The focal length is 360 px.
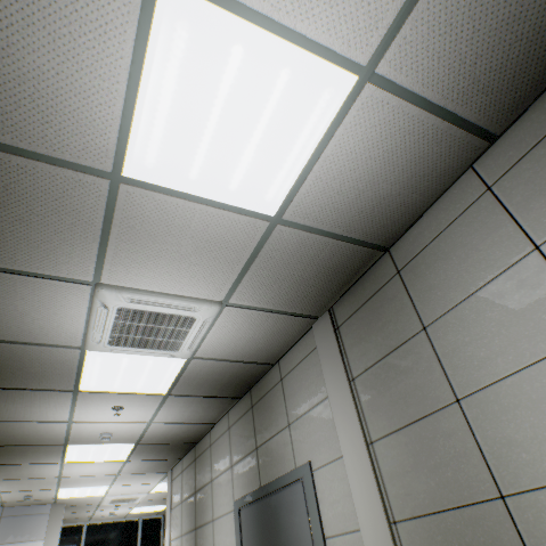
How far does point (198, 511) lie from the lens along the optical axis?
5574 mm

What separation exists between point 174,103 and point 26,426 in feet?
15.7

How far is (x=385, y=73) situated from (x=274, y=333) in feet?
8.10

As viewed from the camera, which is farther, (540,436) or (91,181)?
(91,181)

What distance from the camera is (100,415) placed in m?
4.64

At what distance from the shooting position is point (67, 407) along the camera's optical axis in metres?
4.31

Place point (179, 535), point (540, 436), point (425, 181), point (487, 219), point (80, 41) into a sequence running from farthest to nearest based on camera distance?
point (179, 535) → point (425, 181) → point (487, 219) → point (540, 436) → point (80, 41)

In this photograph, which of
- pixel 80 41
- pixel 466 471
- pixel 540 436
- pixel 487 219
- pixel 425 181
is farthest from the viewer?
pixel 425 181

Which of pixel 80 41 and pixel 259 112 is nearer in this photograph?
pixel 80 41

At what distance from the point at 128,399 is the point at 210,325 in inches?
75.2

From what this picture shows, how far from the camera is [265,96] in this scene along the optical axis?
179cm

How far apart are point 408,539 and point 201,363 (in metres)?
2.39

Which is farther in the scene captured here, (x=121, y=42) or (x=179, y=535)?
(x=179, y=535)

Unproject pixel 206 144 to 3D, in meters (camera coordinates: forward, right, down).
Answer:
(1.94, -0.35, -0.69)

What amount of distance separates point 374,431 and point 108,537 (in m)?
12.2

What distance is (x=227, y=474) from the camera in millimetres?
4864

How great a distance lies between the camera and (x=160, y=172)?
6.68 feet

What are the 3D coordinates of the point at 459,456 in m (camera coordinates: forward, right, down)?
(2.06, 1.05, 1.03)

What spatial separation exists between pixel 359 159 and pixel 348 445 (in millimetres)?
2123

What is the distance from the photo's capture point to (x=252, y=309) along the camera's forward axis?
10.6 ft

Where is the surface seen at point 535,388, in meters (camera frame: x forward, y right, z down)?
(1.79, 1.27, 0.56)

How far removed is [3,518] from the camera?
7.84 meters

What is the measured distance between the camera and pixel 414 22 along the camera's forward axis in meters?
1.64
